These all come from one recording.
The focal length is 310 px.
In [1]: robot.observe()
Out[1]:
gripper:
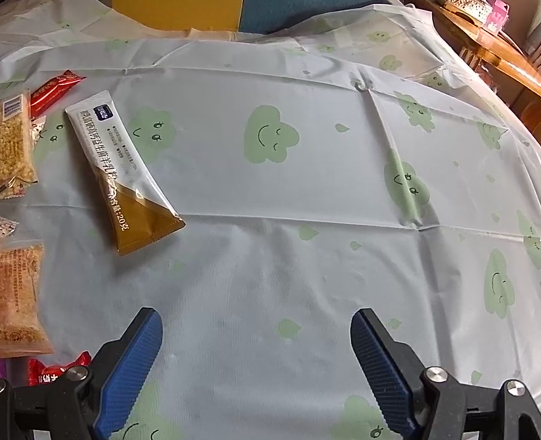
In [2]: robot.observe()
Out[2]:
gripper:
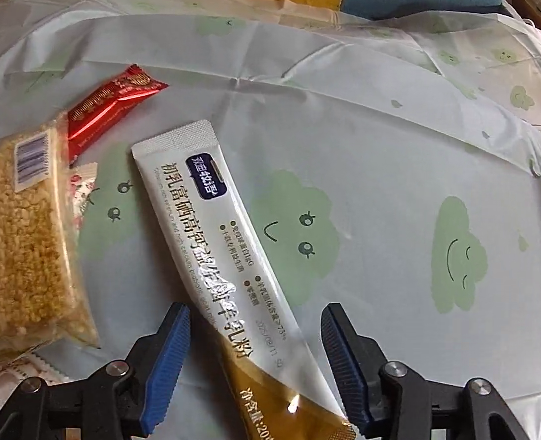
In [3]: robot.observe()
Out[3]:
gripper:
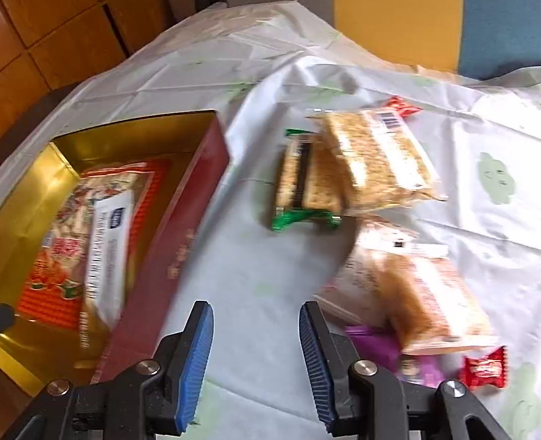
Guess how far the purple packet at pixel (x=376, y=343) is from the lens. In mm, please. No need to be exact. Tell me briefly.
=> I'd estimate 156 millimeters.
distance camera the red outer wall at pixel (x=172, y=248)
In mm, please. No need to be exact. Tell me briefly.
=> Roughly 209 millimeters from the viewpoint.
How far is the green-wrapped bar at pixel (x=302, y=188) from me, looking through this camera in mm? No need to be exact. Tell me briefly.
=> 235 millimeters.
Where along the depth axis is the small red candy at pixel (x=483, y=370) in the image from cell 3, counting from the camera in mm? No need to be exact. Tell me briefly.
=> Close to 139 millimeters.
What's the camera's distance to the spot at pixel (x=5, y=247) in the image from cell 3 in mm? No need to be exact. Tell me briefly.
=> Somewhere near 280 millimeters.
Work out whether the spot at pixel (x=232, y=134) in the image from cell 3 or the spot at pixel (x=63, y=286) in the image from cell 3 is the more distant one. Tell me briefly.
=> The farther one is the spot at pixel (x=232, y=134) in the image from cell 3.
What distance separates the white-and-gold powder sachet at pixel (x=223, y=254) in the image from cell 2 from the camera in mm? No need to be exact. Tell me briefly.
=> Maybe 129 millimeters.
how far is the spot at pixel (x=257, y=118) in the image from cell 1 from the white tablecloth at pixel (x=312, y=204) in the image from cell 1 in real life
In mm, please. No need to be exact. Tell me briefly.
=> ~93 millimeters
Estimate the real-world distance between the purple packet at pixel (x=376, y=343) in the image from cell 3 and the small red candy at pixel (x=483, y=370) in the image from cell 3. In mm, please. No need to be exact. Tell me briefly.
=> Estimated: 78 millimeters.
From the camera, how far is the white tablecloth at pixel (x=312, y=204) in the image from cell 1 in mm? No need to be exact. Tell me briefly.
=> About 214 millimeters.
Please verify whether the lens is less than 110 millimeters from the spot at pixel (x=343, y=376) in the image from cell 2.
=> yes
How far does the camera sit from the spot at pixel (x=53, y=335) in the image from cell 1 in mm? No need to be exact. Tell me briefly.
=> The spot at pixel (x=53, y=335) in the image from cell 1 sits about 134 millimeters away.
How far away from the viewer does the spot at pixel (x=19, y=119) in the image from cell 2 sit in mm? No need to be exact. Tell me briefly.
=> About 148 millimeters from the camera.
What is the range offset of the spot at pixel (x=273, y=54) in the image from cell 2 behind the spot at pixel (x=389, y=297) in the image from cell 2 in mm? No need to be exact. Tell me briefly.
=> It's 52 millimeters farther away.
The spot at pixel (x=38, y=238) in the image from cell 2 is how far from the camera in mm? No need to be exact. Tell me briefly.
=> Its depth is about 94 millimeters.
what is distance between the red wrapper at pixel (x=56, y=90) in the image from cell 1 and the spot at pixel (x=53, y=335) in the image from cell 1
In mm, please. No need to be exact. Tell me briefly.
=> I get 225 millimeters.
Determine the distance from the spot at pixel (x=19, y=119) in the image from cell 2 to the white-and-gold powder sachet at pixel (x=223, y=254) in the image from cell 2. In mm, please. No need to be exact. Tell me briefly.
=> Best guess: 175 millimeters.
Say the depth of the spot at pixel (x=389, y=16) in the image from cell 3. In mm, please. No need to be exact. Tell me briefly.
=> Somewhere near 672 millimeters.
